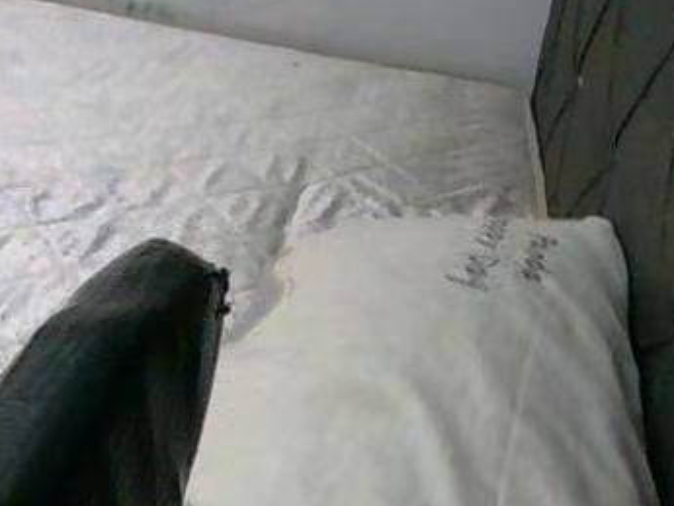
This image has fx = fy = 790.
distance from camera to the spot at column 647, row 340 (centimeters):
55.5
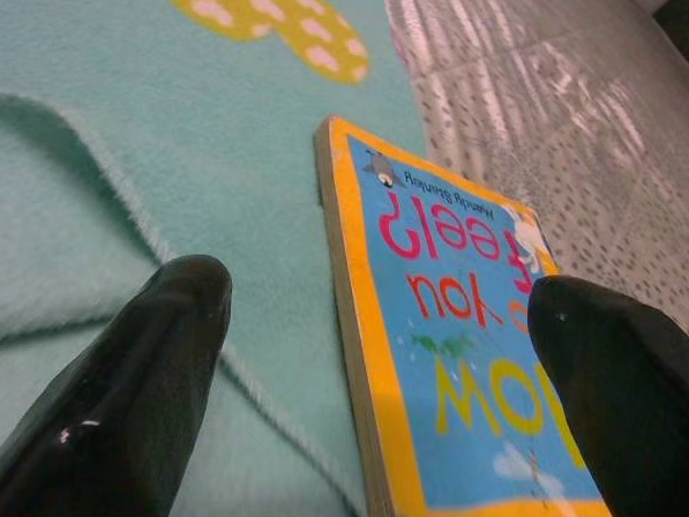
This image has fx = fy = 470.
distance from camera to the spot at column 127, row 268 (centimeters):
12.6
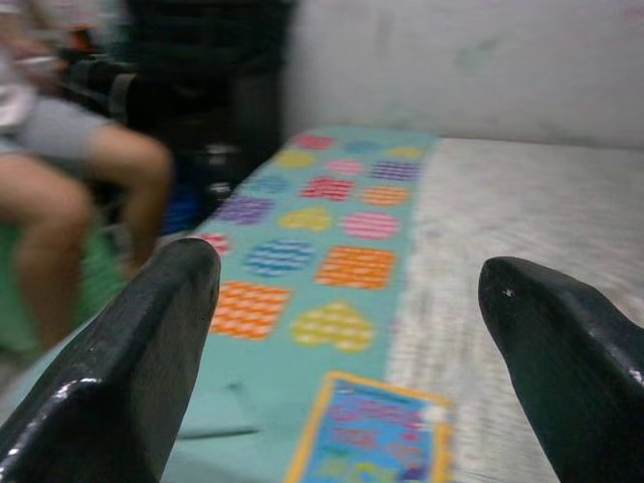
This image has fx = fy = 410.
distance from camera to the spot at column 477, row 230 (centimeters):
88.5
